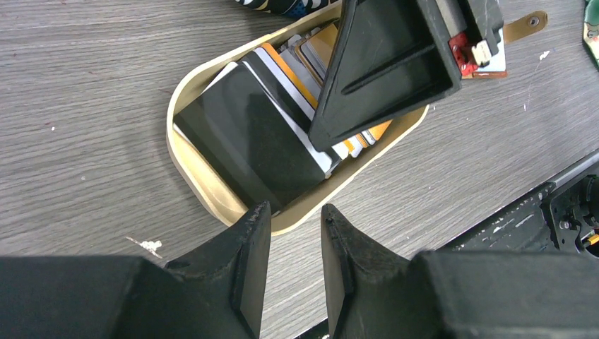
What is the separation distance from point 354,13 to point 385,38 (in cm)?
1.9

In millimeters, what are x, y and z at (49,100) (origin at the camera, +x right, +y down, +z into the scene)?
(-134, -38, 161)

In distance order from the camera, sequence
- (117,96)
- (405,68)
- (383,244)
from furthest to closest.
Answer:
1. (383,244)
2. (117,96)
3. (405,68)

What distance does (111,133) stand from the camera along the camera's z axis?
173 millimetres

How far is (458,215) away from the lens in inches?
11.86

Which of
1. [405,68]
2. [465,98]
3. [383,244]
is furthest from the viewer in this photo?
[465,98]

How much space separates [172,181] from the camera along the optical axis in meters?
0.186

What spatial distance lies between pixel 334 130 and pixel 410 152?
5.35 inches

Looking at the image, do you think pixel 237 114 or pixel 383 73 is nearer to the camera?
pixel 383 73

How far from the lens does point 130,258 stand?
35 millimetres

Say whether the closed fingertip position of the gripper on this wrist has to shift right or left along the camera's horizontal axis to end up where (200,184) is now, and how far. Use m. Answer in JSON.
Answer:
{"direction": "left", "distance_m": 0.055}

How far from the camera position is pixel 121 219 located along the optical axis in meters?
0.173

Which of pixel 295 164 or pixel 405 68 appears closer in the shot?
pixel 405 68

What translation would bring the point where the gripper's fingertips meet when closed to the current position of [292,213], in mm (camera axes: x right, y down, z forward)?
(-2, 8, 40)

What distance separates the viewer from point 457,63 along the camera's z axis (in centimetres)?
13.8

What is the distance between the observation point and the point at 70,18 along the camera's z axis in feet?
0.548

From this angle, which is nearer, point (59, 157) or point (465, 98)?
point (59, 157)

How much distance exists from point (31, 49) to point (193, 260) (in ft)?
0.546

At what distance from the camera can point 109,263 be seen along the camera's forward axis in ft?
0.112

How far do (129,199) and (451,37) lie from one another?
0.614ft

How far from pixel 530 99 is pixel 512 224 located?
0.157 metres

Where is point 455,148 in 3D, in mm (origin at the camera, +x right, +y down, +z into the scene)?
(157, -23, 304)

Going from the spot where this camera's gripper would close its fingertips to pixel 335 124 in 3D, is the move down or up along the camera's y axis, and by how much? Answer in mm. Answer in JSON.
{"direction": "up", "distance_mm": 43}

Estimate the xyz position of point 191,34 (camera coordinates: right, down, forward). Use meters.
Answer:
(-0.070, -0.089, 0.195)

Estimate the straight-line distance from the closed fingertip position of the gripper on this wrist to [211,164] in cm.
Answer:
6.5

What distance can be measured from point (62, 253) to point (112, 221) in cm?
2.8

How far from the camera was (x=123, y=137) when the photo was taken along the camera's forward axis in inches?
6.91
